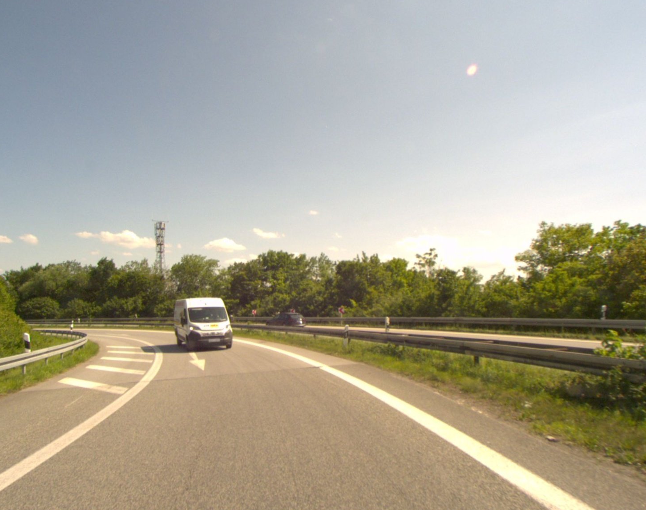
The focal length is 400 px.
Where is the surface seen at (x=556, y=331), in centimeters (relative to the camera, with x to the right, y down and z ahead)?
(1189, 401, 2167)

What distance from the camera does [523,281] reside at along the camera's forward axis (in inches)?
1216

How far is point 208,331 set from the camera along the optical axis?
17.2 meters

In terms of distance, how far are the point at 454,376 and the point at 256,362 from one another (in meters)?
6.71

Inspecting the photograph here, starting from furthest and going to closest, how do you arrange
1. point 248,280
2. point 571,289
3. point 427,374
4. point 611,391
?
point 248,280
point 571,289
point 427,374
point 611,391

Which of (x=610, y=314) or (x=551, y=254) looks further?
(x=551, y=254)

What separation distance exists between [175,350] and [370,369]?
39.2 feet

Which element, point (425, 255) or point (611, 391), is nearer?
point (611, 391)

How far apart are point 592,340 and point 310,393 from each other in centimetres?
1375

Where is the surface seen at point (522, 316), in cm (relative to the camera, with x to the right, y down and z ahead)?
(1099, 356, 2346)

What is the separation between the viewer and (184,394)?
8.22 m

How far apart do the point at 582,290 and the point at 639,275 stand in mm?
2161

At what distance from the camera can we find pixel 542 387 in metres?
7.72

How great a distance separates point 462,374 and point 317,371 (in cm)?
385

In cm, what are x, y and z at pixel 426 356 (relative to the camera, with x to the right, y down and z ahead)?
(298, 298, 1183)

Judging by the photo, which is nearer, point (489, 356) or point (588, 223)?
point (489, 356)

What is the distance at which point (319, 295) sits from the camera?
42591 millimetres

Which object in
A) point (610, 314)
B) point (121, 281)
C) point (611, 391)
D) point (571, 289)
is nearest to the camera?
point (611, 391)

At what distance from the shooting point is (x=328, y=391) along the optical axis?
27.0ft

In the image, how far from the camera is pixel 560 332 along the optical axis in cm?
2146

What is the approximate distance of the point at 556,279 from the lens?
75.0 feet

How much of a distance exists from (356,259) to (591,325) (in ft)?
97.4

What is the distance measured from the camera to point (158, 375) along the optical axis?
11065 millimetres
